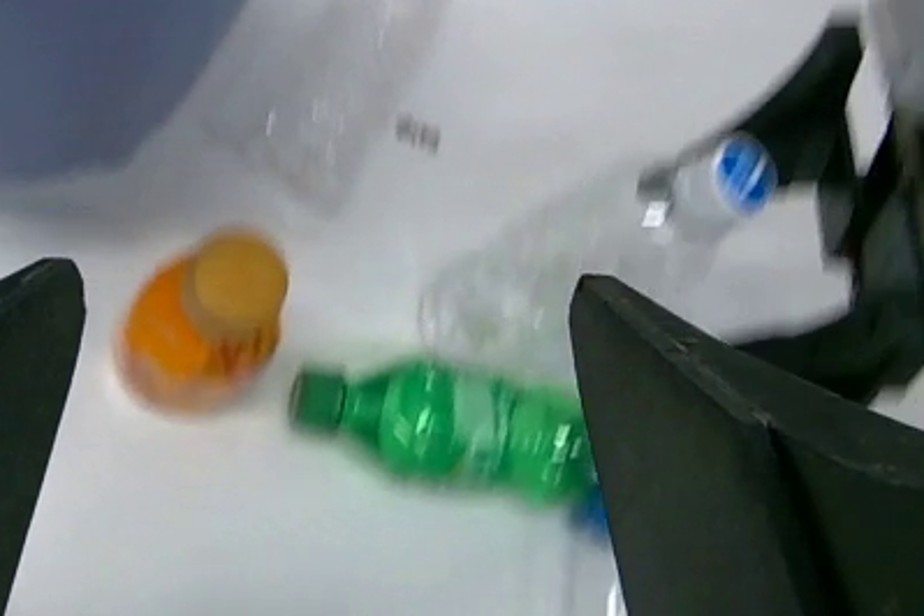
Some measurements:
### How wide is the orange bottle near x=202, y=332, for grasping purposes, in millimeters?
58mm

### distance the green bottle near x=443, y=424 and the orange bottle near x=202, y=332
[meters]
0.131m

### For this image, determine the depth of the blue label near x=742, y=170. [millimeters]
339mm

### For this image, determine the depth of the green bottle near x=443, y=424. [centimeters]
41.9cm

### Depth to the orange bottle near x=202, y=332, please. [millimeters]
352mm

